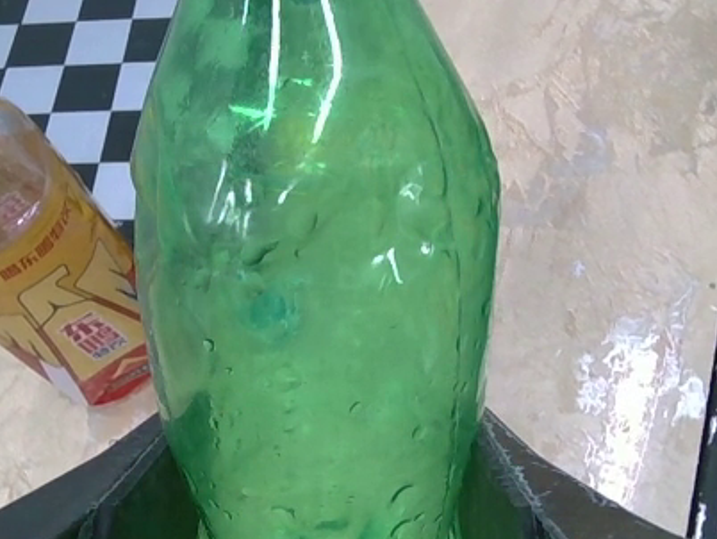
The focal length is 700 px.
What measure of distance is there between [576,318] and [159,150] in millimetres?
284

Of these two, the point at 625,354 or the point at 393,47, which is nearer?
the point at 393,47

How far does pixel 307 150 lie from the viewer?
0.281ft

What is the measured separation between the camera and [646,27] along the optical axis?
16.69 inches

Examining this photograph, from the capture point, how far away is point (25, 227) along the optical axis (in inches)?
8.73

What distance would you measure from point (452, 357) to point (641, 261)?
28.3 centimetres

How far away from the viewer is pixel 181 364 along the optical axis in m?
0.098

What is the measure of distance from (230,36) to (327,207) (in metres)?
0.024

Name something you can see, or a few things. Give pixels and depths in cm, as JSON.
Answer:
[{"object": "translucent green plastic bottle", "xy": [321, 275], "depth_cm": 8.8}]

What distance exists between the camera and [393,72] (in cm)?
9.0

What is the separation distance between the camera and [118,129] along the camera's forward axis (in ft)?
1.275

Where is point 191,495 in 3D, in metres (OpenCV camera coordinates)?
(-0.029, 0.039, 0.120)

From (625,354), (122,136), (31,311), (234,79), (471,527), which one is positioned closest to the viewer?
(234,79)

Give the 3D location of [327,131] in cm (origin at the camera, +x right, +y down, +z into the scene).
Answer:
(-0.4, -1.7, 8.6)

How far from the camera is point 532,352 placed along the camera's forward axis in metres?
0.333

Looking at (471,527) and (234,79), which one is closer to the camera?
(234,79)

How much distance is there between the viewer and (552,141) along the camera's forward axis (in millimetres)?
389

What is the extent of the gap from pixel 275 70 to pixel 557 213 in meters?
0.304
